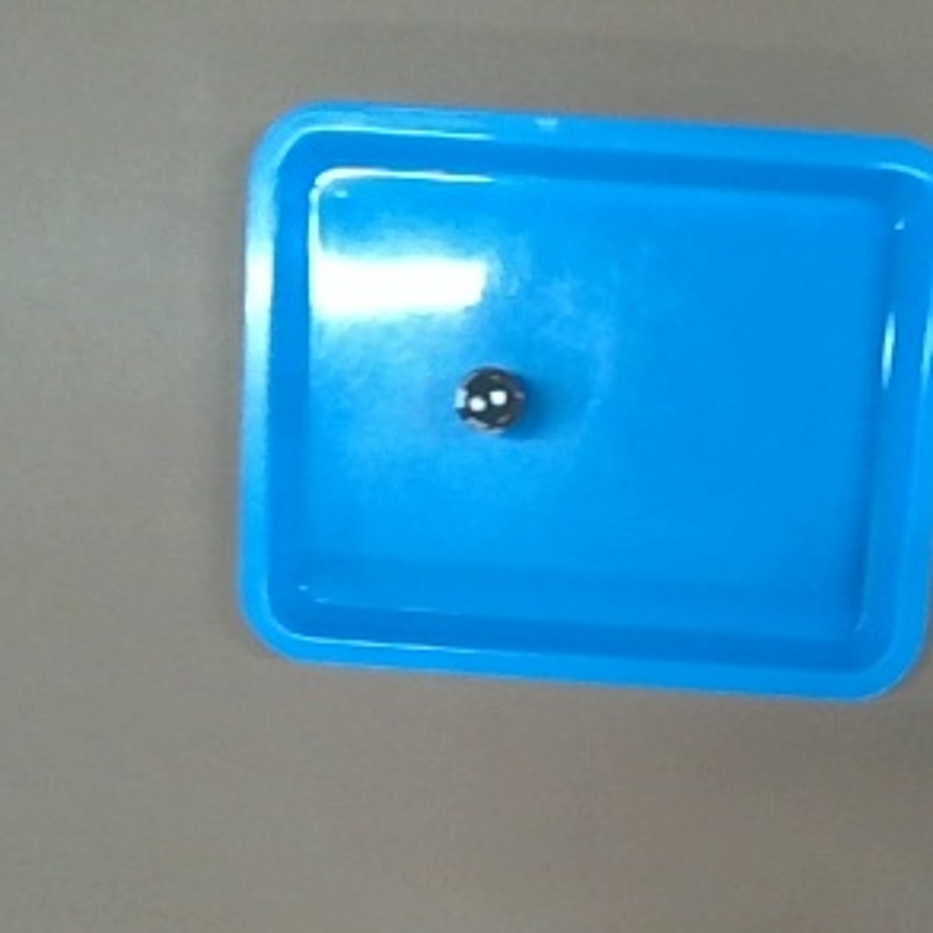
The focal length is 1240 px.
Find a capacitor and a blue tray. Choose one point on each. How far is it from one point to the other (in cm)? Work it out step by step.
Capacitor: at (488, 399), depth ≈ 56.4 cm
Blue tray: at (769, 501), depth ≈ 61.8 cm
Difference across the image ≈ 14.2 cm
Depth difference = 61.8 - 56.4 = 5.4 cm
Distance = sqrt(difference across the image^2 + depth difference^2) = sqrt(14.2^2 + 5.4^2) = 15.2 cm
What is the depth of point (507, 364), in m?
0.608
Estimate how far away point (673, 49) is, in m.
0.583
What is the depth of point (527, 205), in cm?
59.5
